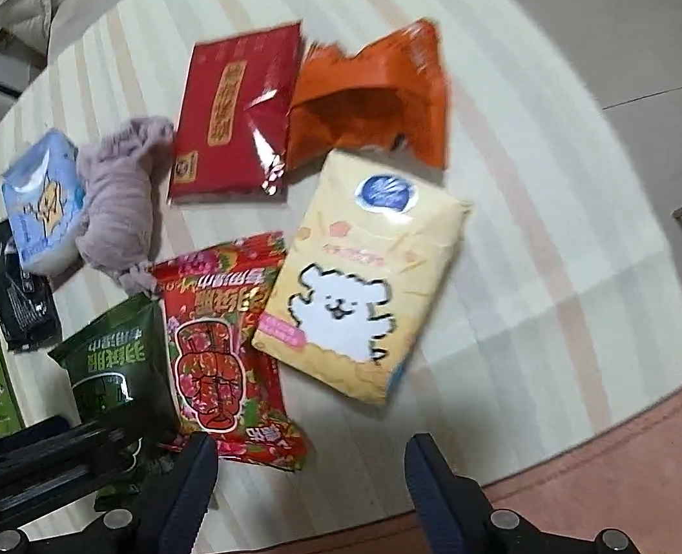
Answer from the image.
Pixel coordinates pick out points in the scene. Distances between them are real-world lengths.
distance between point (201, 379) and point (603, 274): 20.5 centimeters.
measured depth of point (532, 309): 17.2 centimeters.
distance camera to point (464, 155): 18.4 centimeters.
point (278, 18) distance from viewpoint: 21.3 centimeters.
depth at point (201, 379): 17.8 centimeters.
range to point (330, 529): 18.4 centimeters.
